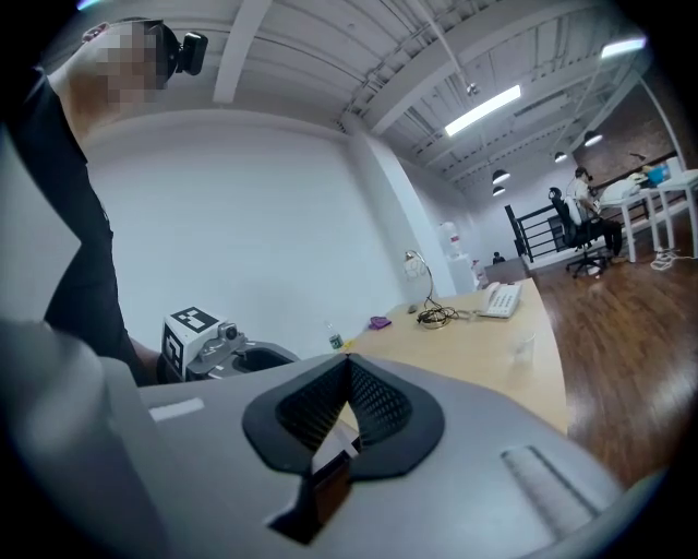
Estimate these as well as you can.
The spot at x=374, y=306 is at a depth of 49.3 inches.
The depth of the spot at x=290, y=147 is 43.8 inches.
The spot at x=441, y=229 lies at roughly 75.9 inches from the camera.
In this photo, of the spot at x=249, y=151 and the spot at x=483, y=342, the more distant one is the spot at x=249, y=151.
